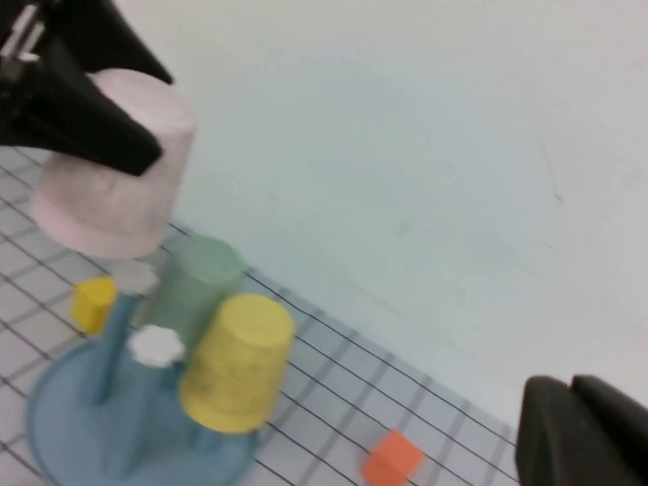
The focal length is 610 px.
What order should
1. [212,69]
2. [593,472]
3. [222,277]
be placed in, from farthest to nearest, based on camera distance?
1. [212,69]
2. [222,277]
3. [593,472]

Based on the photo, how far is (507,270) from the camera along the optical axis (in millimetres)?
526

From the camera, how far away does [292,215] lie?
1.976ft

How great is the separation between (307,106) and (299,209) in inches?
4.00

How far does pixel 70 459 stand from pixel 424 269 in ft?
1.081

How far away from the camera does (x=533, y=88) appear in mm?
456

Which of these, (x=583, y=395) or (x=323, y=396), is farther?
(x=323, y=396)

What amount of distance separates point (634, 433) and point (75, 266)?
1.659 feet

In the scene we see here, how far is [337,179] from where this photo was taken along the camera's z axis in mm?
563

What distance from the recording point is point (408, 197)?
53.8 centimetres

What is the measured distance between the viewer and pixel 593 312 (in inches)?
20.09

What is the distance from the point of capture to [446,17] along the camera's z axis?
0.461m

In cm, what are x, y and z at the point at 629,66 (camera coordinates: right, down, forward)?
(21.5, -12.6, 42.3)

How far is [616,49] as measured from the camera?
42.2 centimetres

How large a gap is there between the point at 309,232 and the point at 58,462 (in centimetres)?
30.9

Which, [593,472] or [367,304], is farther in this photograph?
[367,304]

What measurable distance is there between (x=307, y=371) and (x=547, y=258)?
0.225 metres

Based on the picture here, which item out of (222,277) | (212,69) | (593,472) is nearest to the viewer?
(593,472)

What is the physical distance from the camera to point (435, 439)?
0.540 metres

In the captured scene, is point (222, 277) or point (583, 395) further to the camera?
point (222, 277)

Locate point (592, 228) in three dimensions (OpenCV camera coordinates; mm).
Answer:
(216, -17, 481)

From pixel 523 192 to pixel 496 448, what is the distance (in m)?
0.237

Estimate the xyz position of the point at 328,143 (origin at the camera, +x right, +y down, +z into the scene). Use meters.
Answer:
(0.012, -0.096, 0.551)
